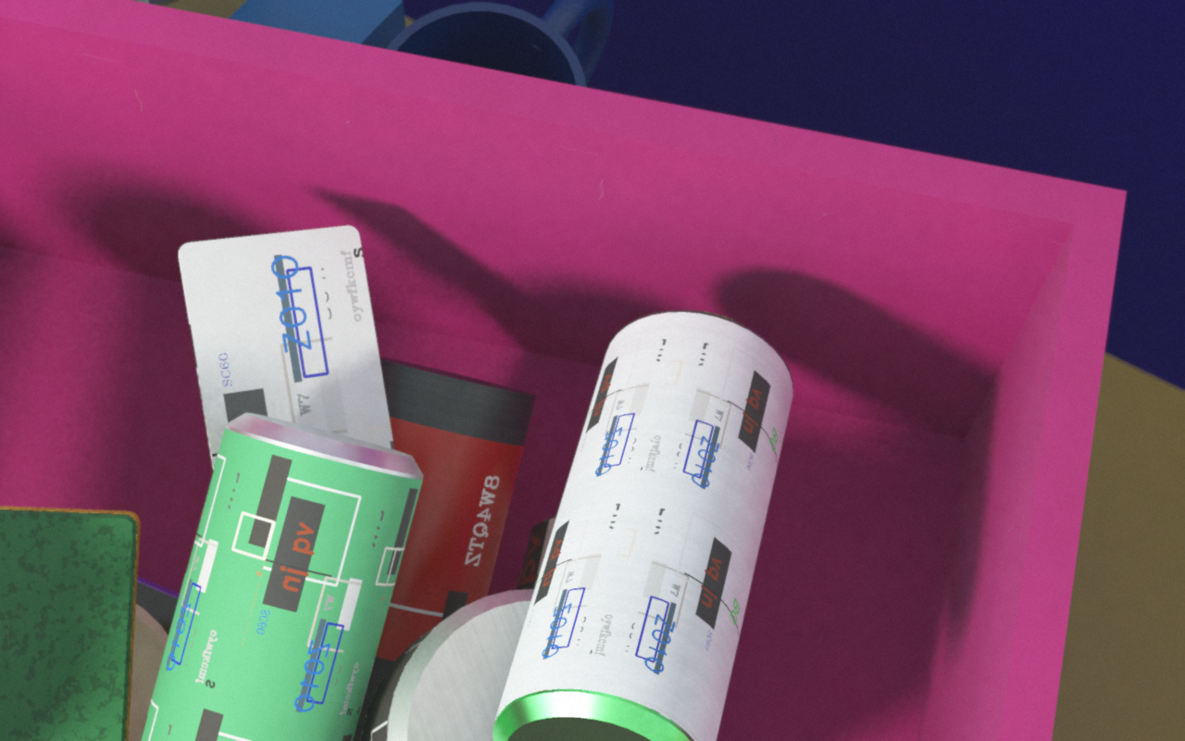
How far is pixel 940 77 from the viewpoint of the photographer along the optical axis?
123.0 cm

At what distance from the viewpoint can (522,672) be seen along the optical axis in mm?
530

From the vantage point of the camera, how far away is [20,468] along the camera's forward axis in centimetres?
71.5

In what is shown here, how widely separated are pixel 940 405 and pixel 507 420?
148mm

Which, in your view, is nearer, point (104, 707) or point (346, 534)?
point (346, 534)

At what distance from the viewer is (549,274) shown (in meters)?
0.667

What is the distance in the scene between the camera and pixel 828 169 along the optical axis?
22.46 inches

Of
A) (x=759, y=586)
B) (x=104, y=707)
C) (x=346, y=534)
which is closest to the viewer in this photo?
(x=346, y=534)

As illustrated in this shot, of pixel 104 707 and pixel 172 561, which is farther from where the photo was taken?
pixel 172 561

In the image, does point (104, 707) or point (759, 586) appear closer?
point (104, 707)

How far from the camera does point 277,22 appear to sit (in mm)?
747

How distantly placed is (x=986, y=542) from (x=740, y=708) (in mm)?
114

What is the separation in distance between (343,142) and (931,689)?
24.3 centimetres

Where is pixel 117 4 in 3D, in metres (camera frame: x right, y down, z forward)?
(-0.126, -0.097, 0.586)

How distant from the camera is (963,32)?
118.0 cm

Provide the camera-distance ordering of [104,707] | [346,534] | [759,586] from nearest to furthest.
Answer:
[346,534] < [104,707] < [759,586]

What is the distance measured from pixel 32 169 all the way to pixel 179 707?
199 millimetres

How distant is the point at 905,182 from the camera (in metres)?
0.569

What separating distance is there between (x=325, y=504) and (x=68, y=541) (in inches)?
3.56

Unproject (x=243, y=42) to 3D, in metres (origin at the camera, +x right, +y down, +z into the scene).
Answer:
(-0.092, -0.086, 0.582)

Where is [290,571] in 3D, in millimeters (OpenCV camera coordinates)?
(-75, 50, 553)

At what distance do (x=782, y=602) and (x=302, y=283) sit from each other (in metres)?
0.191

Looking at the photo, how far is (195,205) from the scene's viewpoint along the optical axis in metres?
0.675
